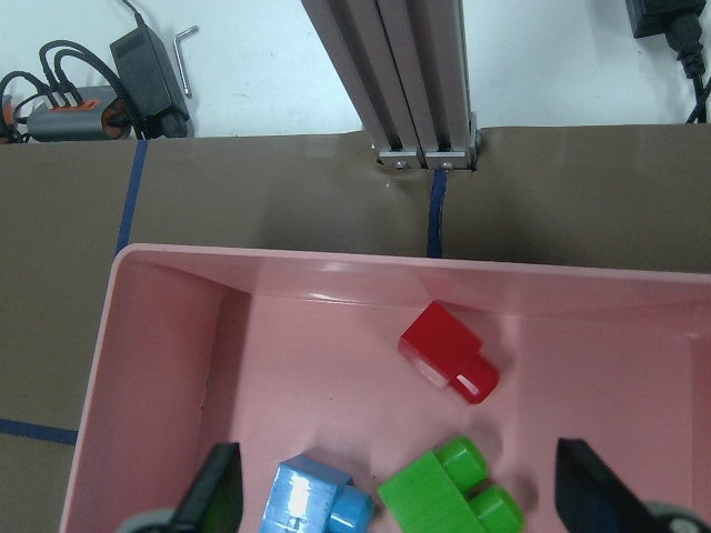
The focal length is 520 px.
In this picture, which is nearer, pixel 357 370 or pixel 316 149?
pixel 357 370

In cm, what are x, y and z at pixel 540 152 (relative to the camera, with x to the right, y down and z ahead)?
(12.0, -7.5, 34.1)

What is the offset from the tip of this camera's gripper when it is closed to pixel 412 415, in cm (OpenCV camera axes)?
(2.3, 3.6, 16.4)

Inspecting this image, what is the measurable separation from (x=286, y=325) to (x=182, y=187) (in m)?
0.14

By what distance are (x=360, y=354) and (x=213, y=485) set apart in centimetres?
22.3

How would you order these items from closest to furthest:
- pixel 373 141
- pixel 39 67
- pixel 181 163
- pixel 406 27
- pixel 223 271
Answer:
pixel 406 27 → pixel 223 271 → pixel 373 141 → pixel 181 163 → pixel 39 67

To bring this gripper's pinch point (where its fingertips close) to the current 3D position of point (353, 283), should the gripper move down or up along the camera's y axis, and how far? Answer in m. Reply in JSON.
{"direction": "up", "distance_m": 0.048}

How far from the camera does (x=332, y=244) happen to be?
0.36 metres

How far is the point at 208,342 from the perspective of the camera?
0.36m

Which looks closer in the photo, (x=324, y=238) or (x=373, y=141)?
(x=373, y=141)

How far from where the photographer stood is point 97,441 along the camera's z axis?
0.904 feet

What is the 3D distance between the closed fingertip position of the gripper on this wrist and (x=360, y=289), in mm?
152

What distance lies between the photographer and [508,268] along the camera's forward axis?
0.23 m

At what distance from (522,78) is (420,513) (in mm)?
328

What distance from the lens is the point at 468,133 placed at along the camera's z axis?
1.021 feet

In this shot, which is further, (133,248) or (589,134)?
(589,134)

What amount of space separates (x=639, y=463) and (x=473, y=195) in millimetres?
186

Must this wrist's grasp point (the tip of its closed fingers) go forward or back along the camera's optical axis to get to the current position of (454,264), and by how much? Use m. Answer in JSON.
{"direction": "forward", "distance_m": 0.073}

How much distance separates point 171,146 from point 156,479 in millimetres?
252

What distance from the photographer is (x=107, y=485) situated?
0.28 metres

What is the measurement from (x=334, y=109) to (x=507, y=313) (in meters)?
0.25

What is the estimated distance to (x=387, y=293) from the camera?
309 mm

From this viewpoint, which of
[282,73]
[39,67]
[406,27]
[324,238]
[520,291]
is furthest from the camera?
[39,67]

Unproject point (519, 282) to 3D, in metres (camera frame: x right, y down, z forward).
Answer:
(0.076, 0.008, 0.244)

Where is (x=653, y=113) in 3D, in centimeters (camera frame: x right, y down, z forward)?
(21.8, -11.3, 37.9)

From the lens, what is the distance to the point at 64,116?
0.51 metres

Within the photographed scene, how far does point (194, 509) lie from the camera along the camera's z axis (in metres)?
0.11
